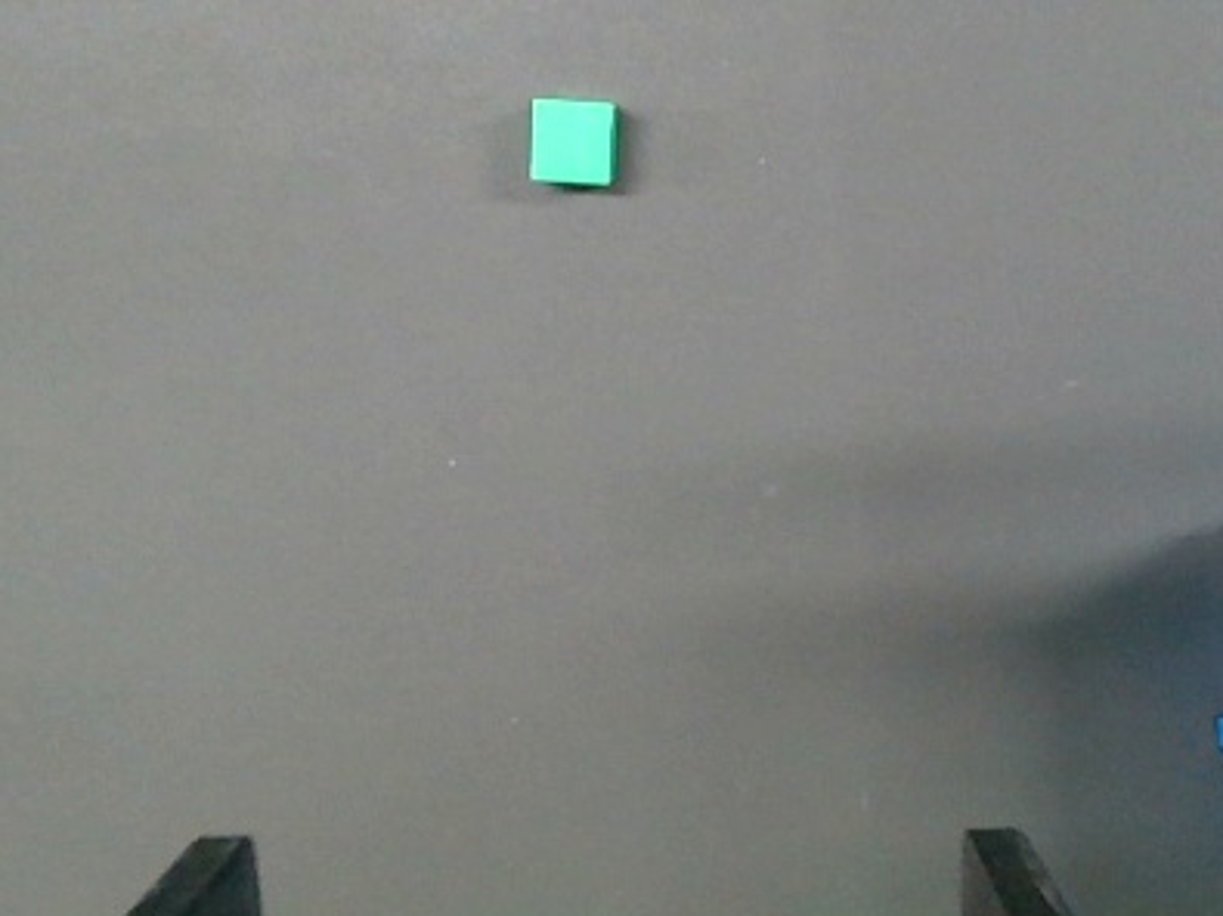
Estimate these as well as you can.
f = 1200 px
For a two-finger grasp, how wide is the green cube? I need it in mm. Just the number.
37

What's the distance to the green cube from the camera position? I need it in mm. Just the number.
544

